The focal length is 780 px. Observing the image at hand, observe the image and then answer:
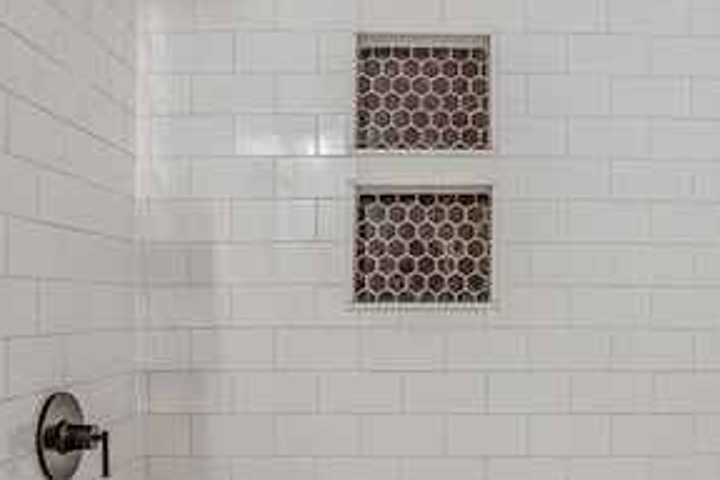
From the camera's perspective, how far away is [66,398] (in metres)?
1.52

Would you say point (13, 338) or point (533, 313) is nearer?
point (13, 338)

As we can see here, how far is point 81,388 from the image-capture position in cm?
162

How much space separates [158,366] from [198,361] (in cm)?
10

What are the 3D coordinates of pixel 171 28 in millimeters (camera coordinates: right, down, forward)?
(-456, -510, 2053)

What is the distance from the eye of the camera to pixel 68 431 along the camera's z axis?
1.46 meters

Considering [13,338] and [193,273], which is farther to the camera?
[193,273]

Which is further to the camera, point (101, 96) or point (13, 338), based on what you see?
point (101, 96)

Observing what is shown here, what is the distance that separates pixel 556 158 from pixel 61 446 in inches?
50.5

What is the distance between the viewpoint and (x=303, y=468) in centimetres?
190

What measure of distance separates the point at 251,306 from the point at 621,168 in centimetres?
98

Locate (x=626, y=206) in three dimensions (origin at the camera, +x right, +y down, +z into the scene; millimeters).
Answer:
(668, -81, 1913)

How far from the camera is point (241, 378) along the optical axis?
194 cm

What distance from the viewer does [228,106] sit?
202 cm

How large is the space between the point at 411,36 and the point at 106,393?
44.2 inches

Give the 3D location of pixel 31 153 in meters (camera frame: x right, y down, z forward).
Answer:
(-0.58, -0.14, 1.47)

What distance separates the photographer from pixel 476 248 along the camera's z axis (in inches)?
76.6

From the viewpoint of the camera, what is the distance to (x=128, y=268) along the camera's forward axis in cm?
194

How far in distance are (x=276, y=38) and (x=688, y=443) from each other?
1.44 meters

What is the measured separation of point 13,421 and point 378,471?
869mm

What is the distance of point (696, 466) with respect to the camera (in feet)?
6.00
